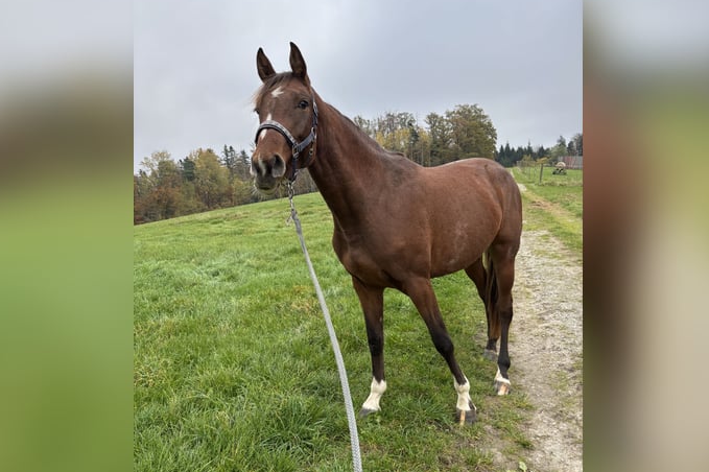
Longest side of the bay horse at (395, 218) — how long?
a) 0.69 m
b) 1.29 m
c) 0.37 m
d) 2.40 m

d)

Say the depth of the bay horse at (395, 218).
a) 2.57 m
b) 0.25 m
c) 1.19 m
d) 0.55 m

a)

